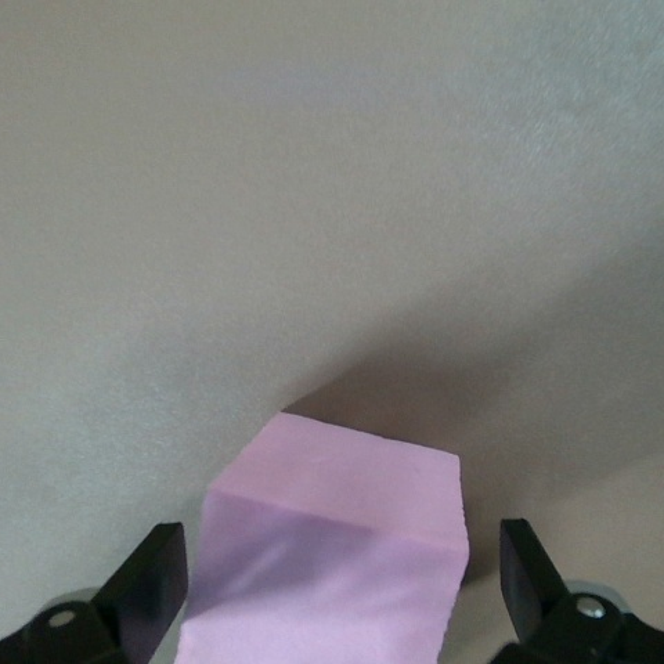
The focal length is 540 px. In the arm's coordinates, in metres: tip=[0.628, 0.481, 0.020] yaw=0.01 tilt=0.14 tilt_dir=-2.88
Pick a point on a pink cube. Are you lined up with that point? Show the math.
Pink cube: at (336, 541)
Spot straight below the gripper: (344, 529)
Gap right in the image ≈ 0.006 m
Gap up in the image ≈ 0.017 m (measured parallel to the ground, though from here the point appears below the landing spot)
Image right, in the arm's axes = (cos(yaw), sin(yaw)) = (cos(0.01), sin(0.01)) = (1.000, 0.010)
Image up, in the arm's axes = (-sin(yaw), cos(yaw)) = (-0.010, 1.000)
Move = gap right × image right + gap up × image up = 0.006 × (1.000, 0.010) + 0.017 × (-0.010, 1.000) = (0.006, 0.017) m
Target = tip + move = (0.628, 0.481) + (0.006, 0.017) = (0.634, 0.498) m
Length of the move = √(0.006² + 0.017²) = 0.018 m
Lined up (within 0.02 m)? 0.018 < 0.02, so yes
